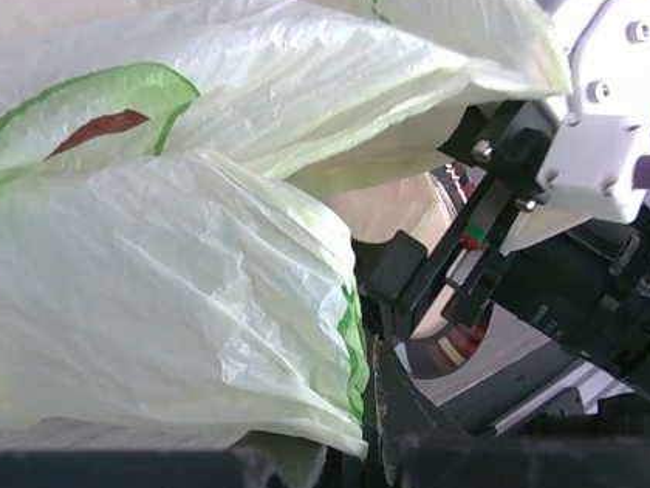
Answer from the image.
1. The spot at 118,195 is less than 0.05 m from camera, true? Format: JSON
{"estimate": false}
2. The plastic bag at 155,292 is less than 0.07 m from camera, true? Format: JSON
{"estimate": false}
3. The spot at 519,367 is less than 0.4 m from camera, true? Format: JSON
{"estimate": false}
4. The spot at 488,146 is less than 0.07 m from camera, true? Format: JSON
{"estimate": false}
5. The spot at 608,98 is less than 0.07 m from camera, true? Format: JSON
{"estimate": false}
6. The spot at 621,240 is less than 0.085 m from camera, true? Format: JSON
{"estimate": false}
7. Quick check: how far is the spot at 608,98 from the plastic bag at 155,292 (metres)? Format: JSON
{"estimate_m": 0.108}
